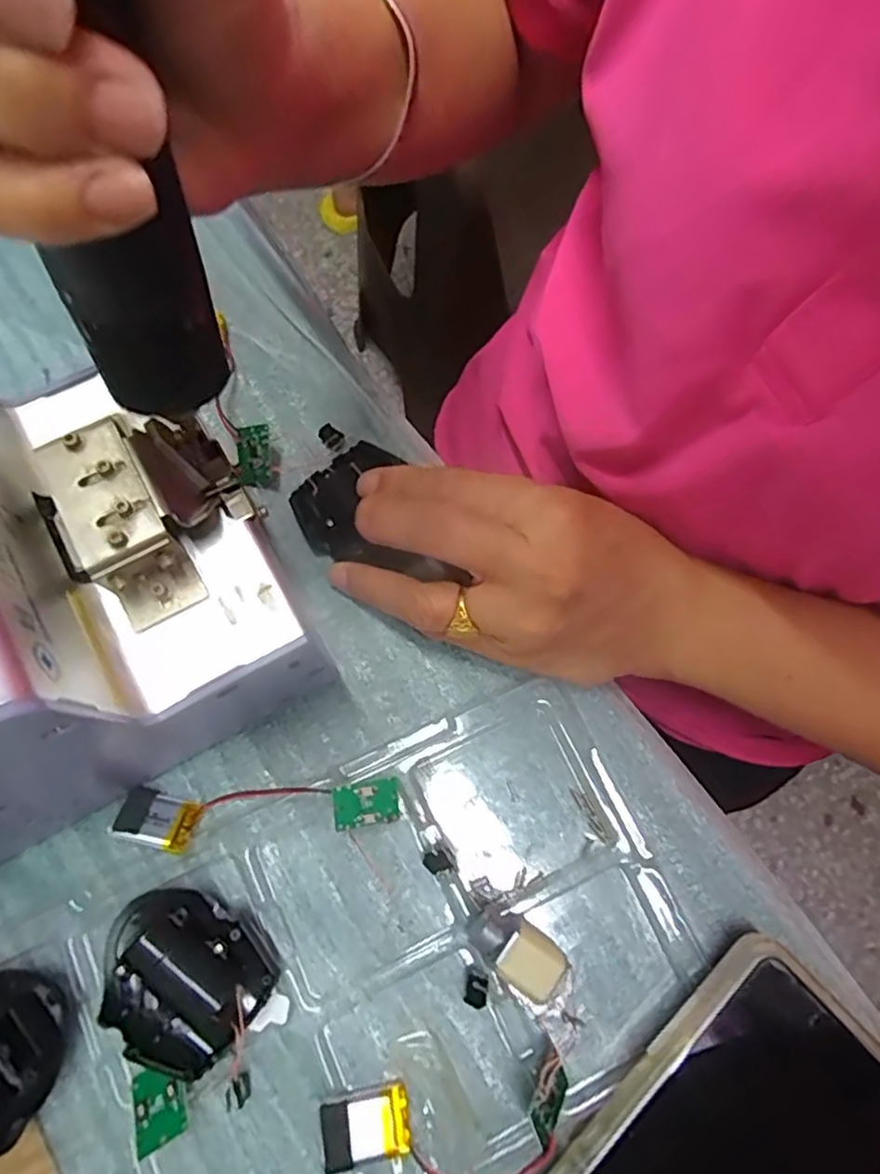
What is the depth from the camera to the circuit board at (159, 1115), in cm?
22.5
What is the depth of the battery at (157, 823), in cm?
25.7
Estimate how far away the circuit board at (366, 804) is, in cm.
25.9
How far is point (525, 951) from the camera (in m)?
0.234
